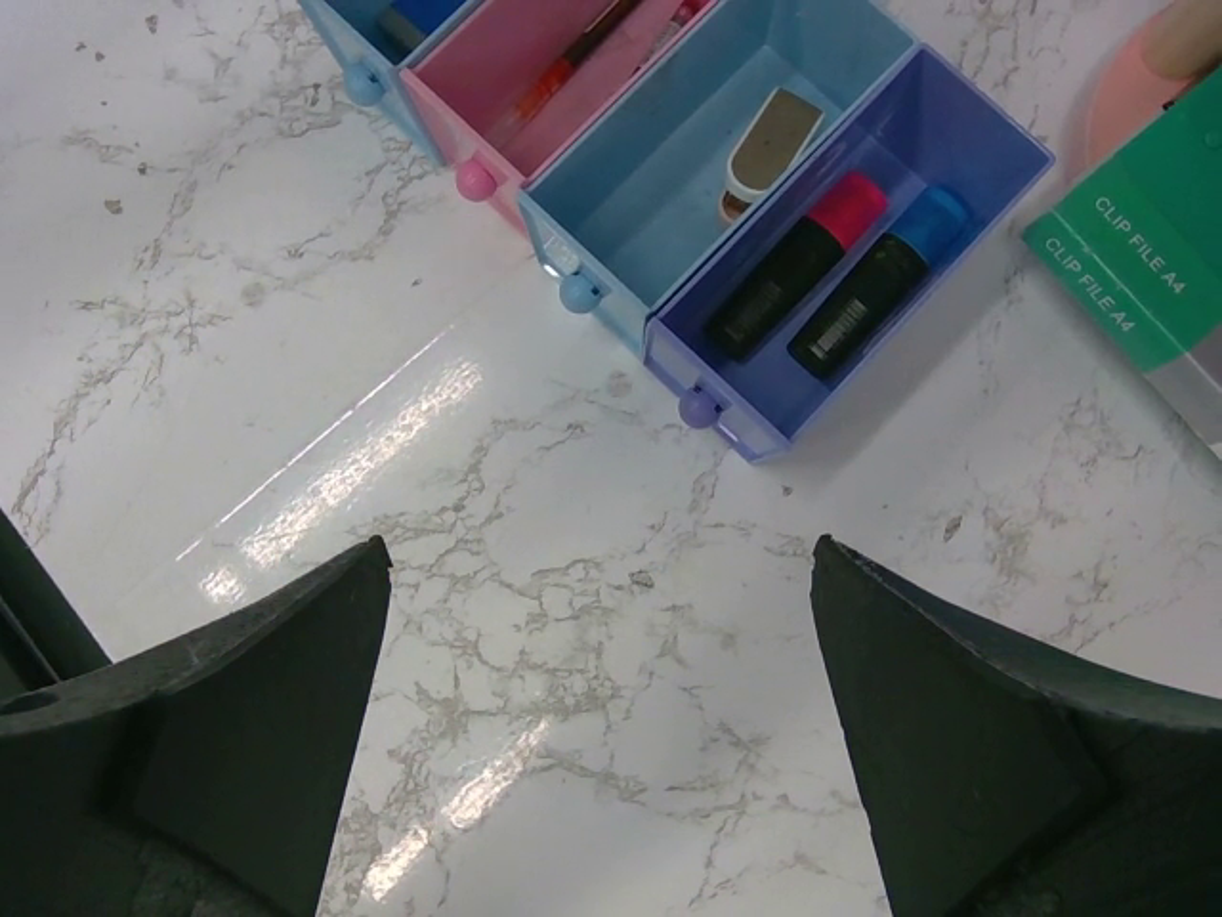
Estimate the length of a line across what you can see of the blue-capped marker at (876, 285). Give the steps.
True span ≈ 10.7 cm
Endpoints: (804, 364), (957, 199)
Span in pixels = √((957 − 804)² + (364 − 199)²) = 225 px
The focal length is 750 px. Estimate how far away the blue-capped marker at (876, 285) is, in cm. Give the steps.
Distance = focal length × true span / span in pixels = 750 × 10.7 / 225 = 35.7 cm
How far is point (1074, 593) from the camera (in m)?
0.351
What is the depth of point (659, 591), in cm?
35.9
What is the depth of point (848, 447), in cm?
36.3
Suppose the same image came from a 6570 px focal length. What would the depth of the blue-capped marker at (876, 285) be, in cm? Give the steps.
Distance = focal length × true span / span in pixels = 6570 × 10.7 / 225 = 312.4 cm
